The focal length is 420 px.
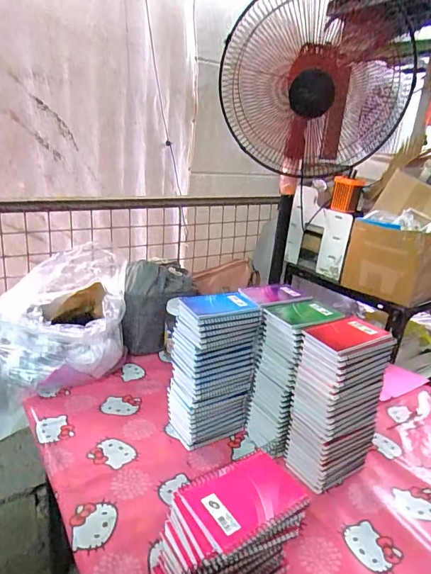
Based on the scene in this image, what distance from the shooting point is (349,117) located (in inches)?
92.49

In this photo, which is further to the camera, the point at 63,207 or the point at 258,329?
the point at 63,207

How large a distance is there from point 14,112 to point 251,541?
5.562ft

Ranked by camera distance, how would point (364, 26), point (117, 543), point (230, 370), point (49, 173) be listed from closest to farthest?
1. point (117, 543)
2. point (230, 370)
3. point (364, 26)
4. point (49, 173)

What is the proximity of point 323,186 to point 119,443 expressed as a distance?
1.072m

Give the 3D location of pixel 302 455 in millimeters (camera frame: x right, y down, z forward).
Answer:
(154, 299, 740)

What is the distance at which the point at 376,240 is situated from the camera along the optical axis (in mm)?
1184

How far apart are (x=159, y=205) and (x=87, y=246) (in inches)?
9.46

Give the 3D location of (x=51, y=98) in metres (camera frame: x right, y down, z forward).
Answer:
(-0.694, -0.796, 1.760)

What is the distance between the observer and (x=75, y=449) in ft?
2.552

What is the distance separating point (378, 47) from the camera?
1.626 metres

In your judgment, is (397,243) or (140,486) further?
(397,243)

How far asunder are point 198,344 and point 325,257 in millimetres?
787

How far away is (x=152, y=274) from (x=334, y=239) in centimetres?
61.4

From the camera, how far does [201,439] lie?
82.0 cm

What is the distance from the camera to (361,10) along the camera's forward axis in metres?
1.392

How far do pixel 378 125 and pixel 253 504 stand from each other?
2.320 m

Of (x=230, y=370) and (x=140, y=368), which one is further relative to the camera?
(x=140, y=368)

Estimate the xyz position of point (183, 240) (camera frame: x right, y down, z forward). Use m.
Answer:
(-0.101, -0.145, 1.302)

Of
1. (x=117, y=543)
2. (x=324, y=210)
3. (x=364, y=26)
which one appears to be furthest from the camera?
(x=364, y=26)

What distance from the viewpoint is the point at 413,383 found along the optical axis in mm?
1093

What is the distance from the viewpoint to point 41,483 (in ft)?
3.815

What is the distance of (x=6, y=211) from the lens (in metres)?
0.963
